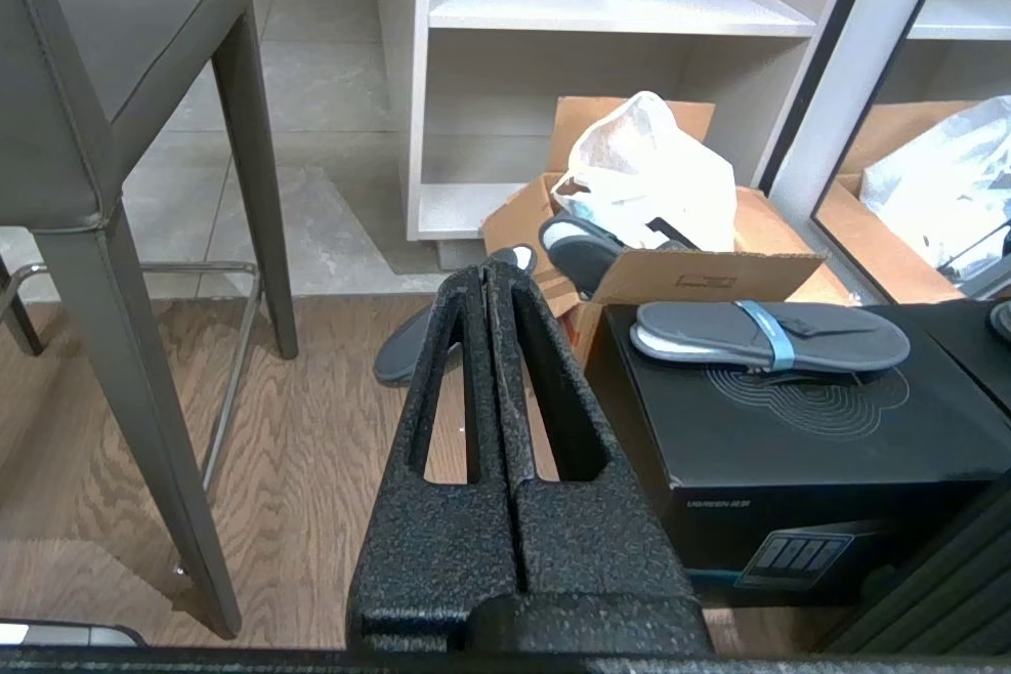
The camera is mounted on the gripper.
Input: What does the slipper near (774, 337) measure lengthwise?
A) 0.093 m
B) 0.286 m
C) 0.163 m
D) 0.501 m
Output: B
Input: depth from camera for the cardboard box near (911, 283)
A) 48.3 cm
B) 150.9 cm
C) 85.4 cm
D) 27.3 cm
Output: C
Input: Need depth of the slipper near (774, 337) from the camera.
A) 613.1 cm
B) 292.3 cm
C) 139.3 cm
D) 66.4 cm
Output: D
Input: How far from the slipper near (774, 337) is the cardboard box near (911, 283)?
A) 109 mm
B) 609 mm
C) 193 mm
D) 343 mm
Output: D
